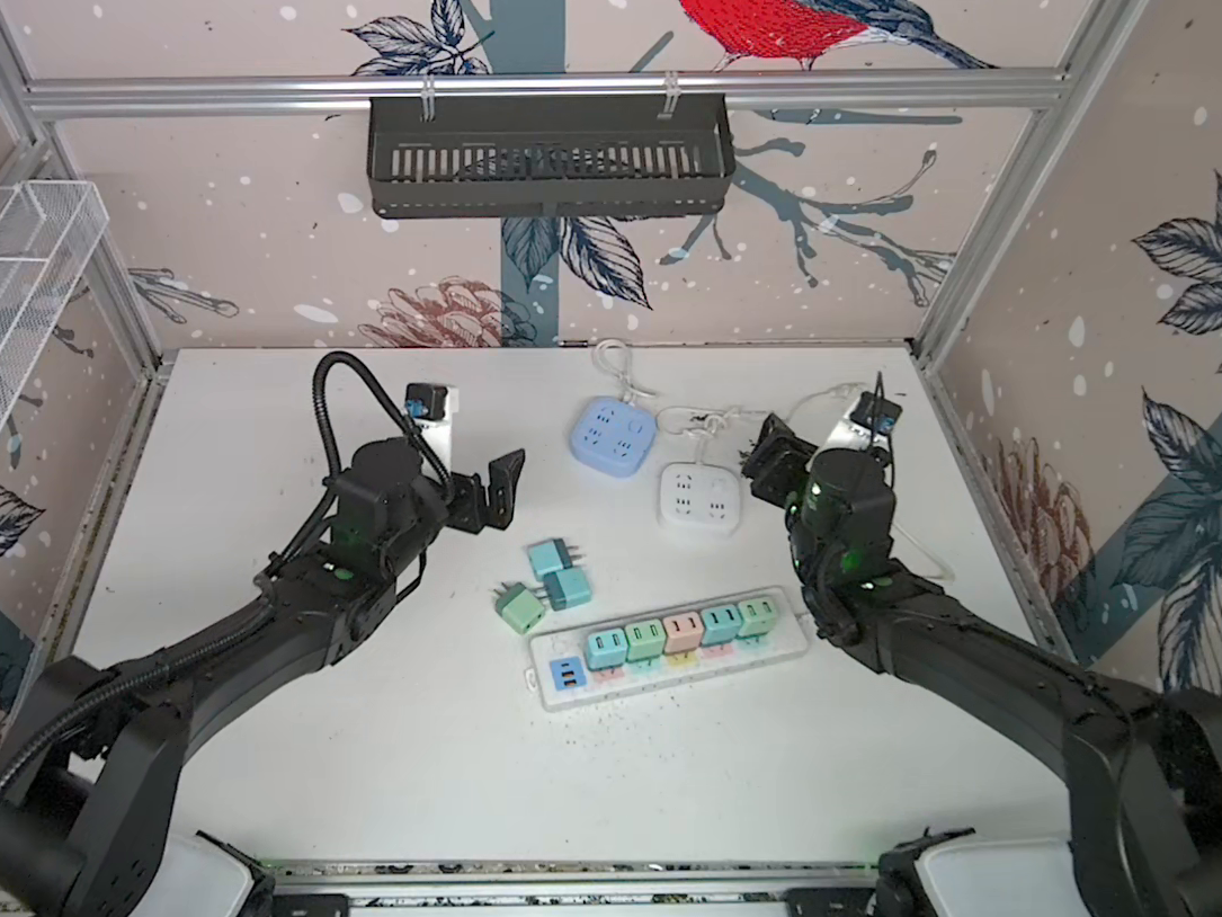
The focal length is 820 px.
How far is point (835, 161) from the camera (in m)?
1.043
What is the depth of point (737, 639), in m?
0.897
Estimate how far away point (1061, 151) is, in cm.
98.0
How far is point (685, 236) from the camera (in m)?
1.138
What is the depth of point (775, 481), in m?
0.795
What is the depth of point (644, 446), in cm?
108.3
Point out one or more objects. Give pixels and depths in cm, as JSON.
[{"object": "blue square power socket", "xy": [608, 434], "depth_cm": 108.9}, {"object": "blue socket white cable", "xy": [626, 388], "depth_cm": 116.5}]
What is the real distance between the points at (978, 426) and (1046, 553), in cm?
21.4
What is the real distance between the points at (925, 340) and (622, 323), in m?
0.458
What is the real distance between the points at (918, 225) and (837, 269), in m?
0.115
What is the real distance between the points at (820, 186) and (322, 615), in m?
0.856
